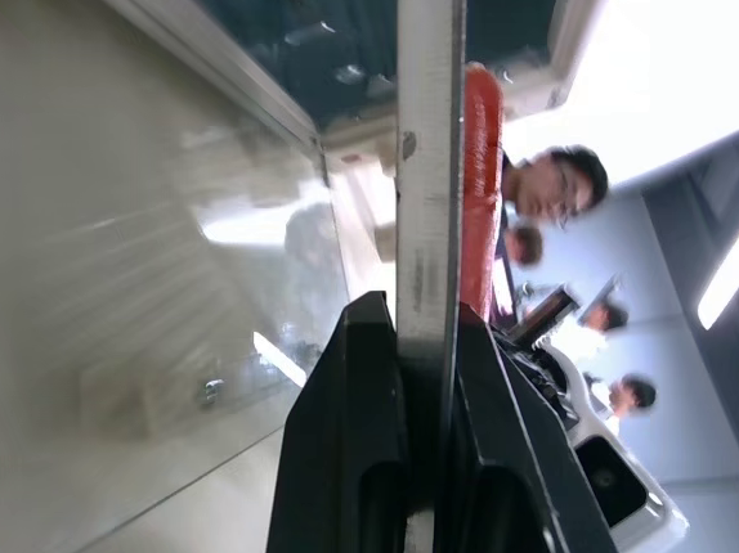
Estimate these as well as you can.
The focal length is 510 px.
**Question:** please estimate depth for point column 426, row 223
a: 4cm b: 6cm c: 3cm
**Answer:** b

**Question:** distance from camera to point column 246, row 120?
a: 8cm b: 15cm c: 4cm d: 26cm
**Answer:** d

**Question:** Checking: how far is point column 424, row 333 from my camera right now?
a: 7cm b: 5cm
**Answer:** a

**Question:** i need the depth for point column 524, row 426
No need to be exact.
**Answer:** 6cm

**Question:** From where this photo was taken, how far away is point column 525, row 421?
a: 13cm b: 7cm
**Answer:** b

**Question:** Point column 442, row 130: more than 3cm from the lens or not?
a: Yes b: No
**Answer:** a

